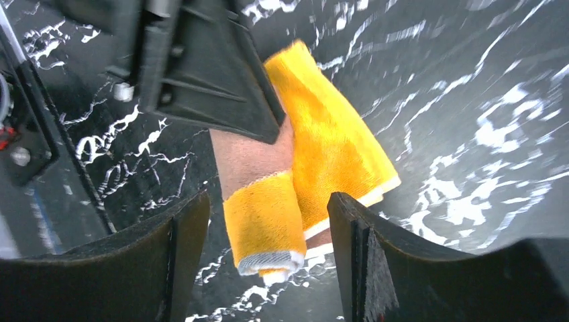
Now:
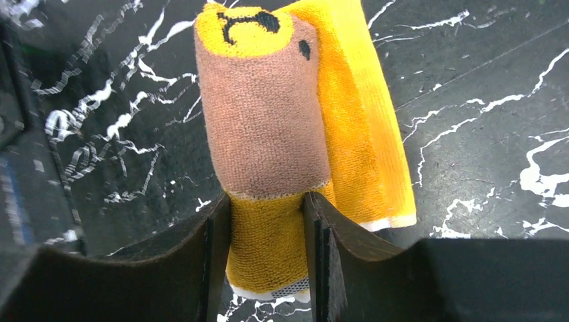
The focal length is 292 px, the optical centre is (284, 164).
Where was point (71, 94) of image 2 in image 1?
[98, 120]
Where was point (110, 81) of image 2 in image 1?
[137, 105]
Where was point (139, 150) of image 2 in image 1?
[170, 160]
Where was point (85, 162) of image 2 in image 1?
[117, 178]
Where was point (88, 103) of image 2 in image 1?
[115, 126]
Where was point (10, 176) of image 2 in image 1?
[38, 203]
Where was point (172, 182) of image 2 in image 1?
[205, 182]
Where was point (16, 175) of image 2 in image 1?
[44, 201]
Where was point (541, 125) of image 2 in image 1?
[485, 96]
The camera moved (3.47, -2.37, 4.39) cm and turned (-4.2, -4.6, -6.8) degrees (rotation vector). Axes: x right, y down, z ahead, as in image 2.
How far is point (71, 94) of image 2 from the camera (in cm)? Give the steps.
In image 1: (98, 120)
Lens distortion: small
Corrected for the turn = (98, 120) rotated by (4.2, 4.6, 6.8) degrees = (134, 81)
Disparity in x = 134 - 71 = 63 px
Pixels from centre = 134 - 284 = -150 px
Depth = (focal length * move right - pixels from centre * move ahead) / disparity = (292 * 3.47 - (-150) * 4.39) / 63 = (1013.24 - (-658.5)) / 63 = 1671.74 / 63 = 26.5 cm
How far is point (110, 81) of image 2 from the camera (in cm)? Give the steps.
In image 1: (137, 105)
Lens distortion: small
Corrected for the turn = (137, 105) rotated by (4.2, 4.6, 6.8) degrees = (172, 69)
Disparity in x = 172 - 110 = 62 px
Pixels from centre = 172 - 284 = -112 px
Depth = (focal length * move right - pixels from centre * move ahead) / disparity = (292 * 3.47 - (-112) * 4.39) / 62 = (1013.24 - (-491.68)) / 62 = 1504.92 / 62 = 24.3 cm
